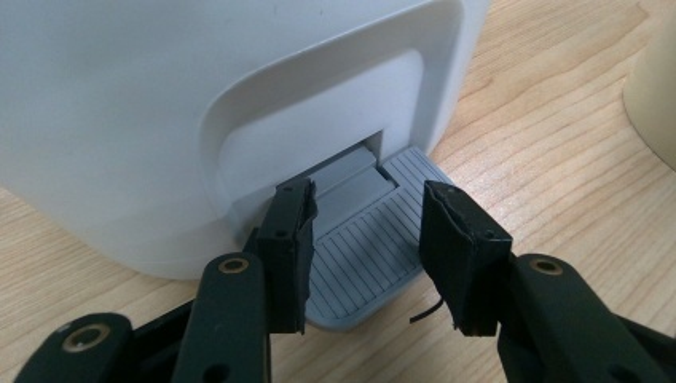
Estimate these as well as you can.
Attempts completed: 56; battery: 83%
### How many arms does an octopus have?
An octopus has eight arms.

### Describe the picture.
An open black gripper is positioned over a grey ribbed pedal at the base of a white plastic container on a light wood-grain surface.

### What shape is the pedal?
The pedal is roughly rectangular with rounded corners.

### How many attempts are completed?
56 attempts

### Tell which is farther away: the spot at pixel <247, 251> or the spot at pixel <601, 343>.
spot at pixel <247, 251>

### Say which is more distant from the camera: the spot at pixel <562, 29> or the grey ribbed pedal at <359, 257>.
spot at pixel <562, 29>

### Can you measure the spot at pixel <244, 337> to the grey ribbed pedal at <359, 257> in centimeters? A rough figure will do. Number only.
5

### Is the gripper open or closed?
The gripper is open.

